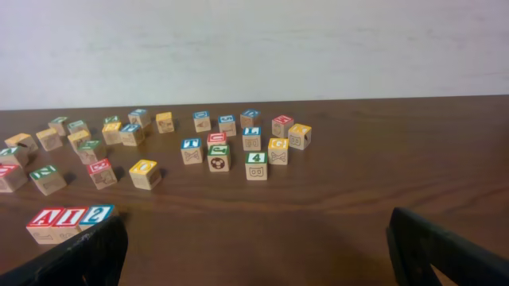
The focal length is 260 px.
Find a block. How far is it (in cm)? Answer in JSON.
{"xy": [144, 171], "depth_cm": 36.0}
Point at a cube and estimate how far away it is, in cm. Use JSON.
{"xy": [299, 132], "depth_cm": 42.6}
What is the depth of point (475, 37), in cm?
52.1
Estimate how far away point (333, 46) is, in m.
0.548
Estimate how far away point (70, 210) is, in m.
0.303
